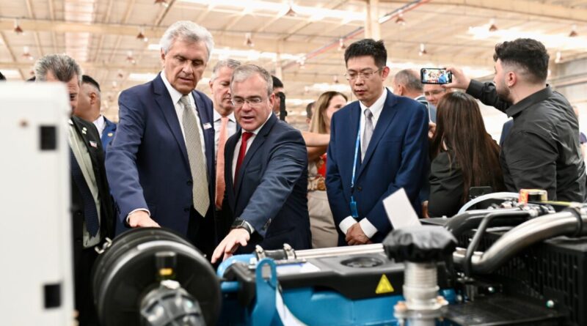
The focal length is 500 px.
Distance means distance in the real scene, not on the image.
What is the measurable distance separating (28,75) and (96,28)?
6038 millimetres

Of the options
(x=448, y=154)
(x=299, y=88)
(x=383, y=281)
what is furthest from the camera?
(x=299, y=88)

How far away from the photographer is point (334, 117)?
2.27 meters

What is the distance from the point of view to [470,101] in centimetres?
218

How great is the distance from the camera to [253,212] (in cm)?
141

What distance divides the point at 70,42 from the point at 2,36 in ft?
3.88

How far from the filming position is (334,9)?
26.3 feet

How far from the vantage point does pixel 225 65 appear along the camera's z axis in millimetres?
2506

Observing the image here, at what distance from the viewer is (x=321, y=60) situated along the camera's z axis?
11891 millimetres

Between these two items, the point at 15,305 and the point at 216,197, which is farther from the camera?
the point at 216,197

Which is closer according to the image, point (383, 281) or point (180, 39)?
point (383, 281)

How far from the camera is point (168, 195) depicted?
5.73 feet

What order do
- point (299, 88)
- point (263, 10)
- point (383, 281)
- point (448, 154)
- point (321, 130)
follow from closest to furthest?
1. point (383, 281)
2. point (448, 154)
3. point (321, 130)
4. point (263, 10)
5. point (299, 88)

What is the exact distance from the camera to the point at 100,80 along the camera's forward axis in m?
14.3

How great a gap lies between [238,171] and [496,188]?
42.6 inches

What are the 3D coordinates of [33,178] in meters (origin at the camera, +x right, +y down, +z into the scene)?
(-0.26, 0.02, 0.51)

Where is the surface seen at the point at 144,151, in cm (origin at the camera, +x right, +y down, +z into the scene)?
(-51, -4, 173)

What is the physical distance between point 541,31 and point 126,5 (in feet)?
24.7

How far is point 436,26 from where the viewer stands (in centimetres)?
928

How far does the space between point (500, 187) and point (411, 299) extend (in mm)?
1556

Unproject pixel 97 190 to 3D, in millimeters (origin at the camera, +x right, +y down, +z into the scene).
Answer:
(-751, 104, 1936)

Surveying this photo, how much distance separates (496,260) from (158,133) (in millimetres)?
1220

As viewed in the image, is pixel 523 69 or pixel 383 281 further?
pixel 523 69
